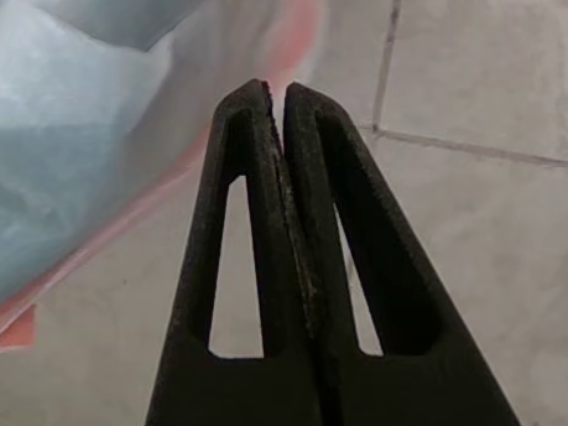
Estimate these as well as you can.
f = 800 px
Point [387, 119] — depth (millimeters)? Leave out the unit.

400

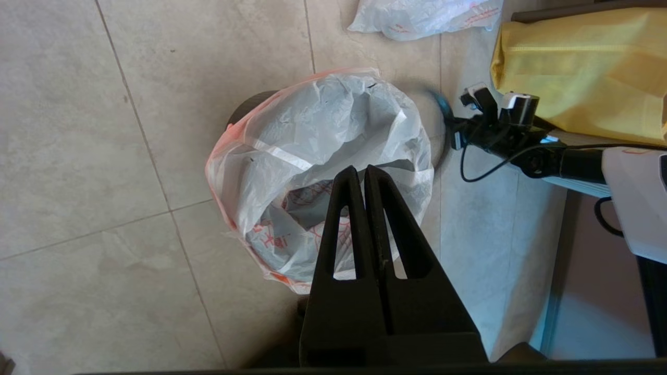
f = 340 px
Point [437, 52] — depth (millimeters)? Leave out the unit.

723

